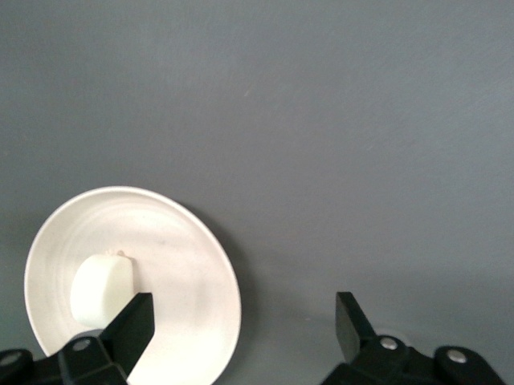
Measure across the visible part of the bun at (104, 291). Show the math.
Real span ≈ 5.1 cm
Opposite edges: (71, 291), (134, 291)
Apparent span = 134 − 71 = 63 px
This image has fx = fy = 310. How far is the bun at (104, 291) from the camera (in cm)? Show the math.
Depth = focal length × real span ÷ apparent span = 310 × 5.1 ÷ 63 = 25.1 cm
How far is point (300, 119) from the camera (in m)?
0.25
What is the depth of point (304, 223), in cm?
26.2
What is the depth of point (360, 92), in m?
0.24
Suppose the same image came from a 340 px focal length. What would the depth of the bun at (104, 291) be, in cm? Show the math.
Depth = focal length × real span ÷ apparent span = 340 × 5.1 ÷ 63 = 27.5 cm
